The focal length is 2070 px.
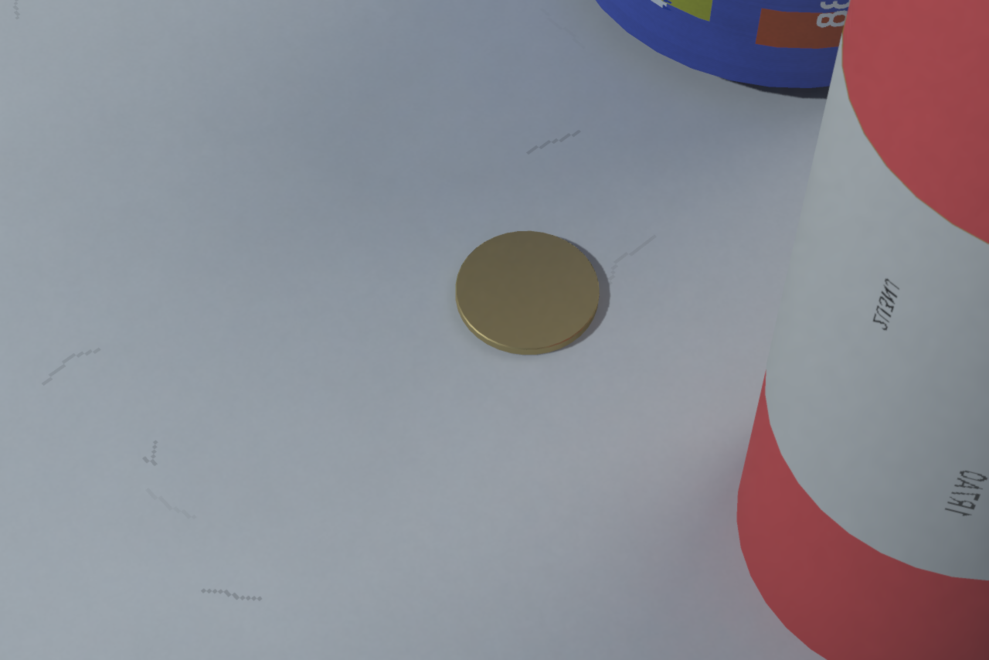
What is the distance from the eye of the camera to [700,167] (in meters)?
0.382

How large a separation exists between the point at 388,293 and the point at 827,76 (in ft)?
0.300

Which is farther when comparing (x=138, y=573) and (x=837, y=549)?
(x=138, y=573)

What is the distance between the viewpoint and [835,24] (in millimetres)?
370

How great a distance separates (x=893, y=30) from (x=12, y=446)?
183mm

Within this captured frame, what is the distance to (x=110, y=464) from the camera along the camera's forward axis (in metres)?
0.346

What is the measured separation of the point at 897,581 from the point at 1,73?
0.648ft

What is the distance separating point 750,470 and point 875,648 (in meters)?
0.033

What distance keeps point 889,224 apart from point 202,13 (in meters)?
0.195

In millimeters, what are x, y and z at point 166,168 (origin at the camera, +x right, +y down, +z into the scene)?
(-60, -30, 380)

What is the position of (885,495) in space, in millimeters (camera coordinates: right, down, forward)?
(53, 23, 282)

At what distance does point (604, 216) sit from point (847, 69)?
13.5 centimetres

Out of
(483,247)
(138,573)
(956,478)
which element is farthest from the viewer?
(483,247)

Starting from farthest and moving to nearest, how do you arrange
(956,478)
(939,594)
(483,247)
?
(483,247) > (939,594) > (956,478)

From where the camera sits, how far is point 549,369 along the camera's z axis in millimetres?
357

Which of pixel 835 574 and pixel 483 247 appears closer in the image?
pixel 835 574

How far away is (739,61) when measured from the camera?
38.0 cm

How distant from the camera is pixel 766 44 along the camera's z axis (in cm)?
37.5

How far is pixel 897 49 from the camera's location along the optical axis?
22.5cm

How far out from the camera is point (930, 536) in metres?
0.285

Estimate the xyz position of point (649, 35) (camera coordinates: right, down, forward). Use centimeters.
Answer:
(2.9, -5.5, 38.7)

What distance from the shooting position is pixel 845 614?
0.313 m
